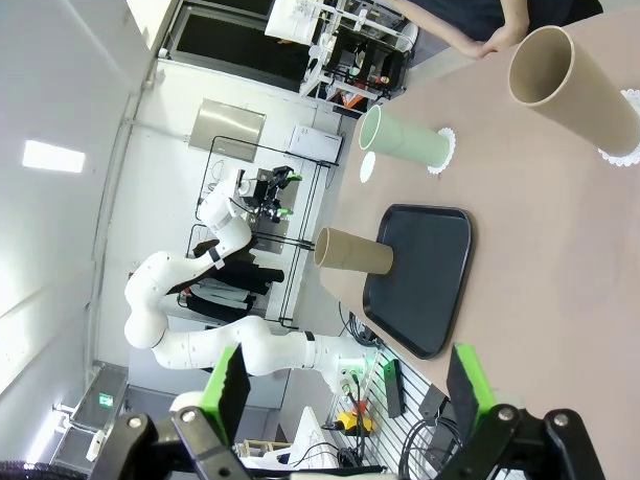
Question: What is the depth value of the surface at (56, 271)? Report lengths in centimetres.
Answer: Estimated at 297.2 centimetres.

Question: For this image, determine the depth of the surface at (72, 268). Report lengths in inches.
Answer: It's 131.1 inches away.

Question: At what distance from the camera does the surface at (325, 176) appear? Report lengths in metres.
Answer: 4.700 metres.

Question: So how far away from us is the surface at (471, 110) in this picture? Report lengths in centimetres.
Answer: Looks like 62.9 centimetres.

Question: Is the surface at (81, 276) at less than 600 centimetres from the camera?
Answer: yes

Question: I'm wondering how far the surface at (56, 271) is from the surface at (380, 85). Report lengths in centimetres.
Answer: It's about 347.6 centimetres.

